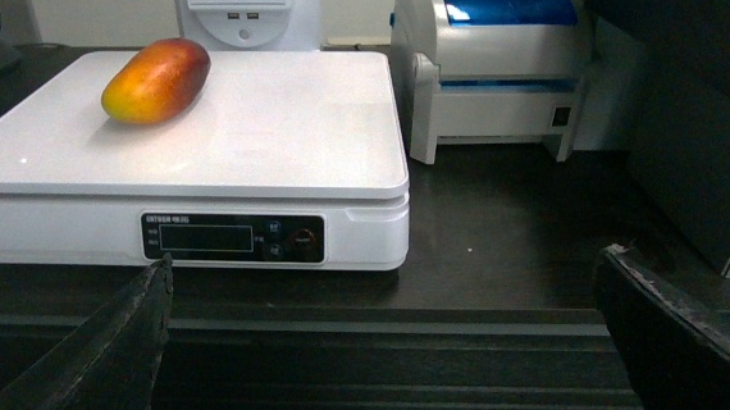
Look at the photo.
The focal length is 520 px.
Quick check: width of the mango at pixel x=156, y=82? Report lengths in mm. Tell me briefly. To fit around the mango at pixel x=156, y=82, the fingers should spread 59 millimetres.
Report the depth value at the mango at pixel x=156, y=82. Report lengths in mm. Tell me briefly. The distance from the camera to the mango at pixel x=156, y=82 is 416 millimetres.
